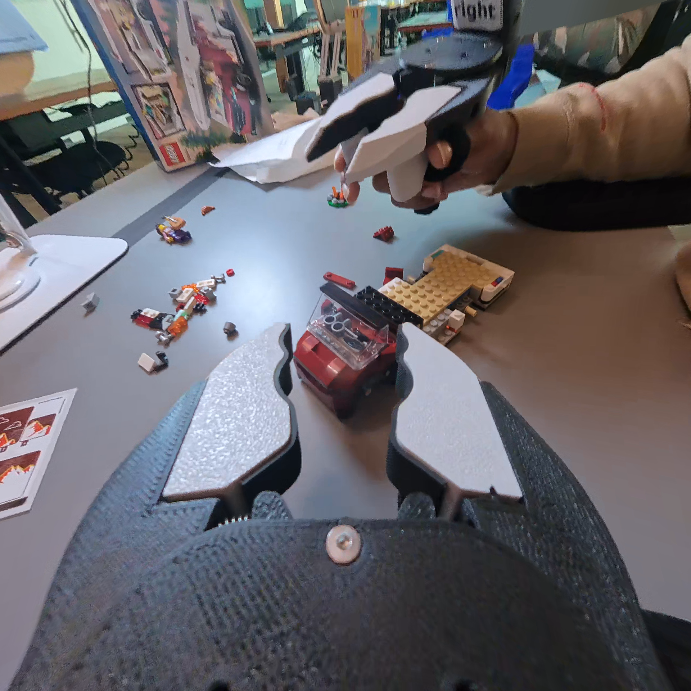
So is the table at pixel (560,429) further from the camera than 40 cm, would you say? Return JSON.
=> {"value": false}
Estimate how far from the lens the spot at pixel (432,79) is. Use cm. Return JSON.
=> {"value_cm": 20.5}
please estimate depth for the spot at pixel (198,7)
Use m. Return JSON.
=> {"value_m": 0.417}
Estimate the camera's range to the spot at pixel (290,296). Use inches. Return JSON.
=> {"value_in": 10.3}
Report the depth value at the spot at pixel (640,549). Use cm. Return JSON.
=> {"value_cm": 12.9}
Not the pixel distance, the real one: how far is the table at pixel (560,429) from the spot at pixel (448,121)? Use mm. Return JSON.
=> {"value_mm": 199}
